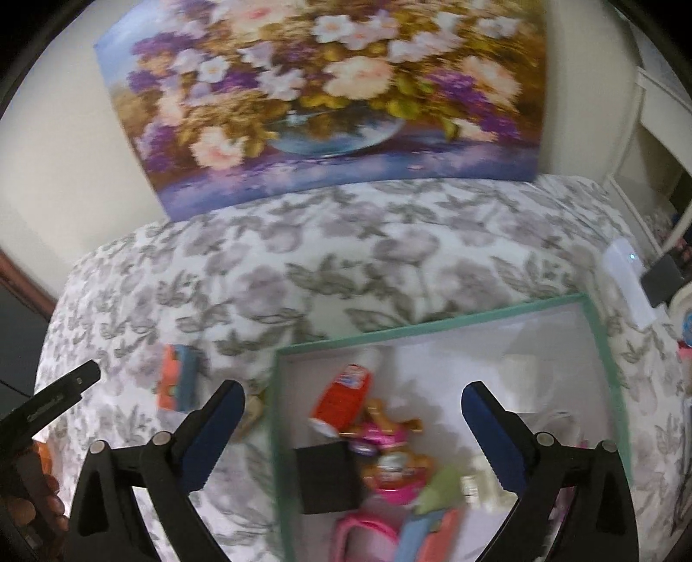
Query: need distance point (190, 269) to point (525, 269)
[a] 145.0 cm [b] 273.9 cm [c] 76.8 cm [d] 40.7 cm
Result: d
Query: Out of point (284, 180) and point (443, 222), which is closer in?
[a] point (284, 180) [b] point (443, 222)
Result: b
Query: I want to know how far point (190, 269) is from the camera.
[a] 142.3 cm [b] 14.5 cm [c] 31.0 cm [d] 66.4 cm
Result: c
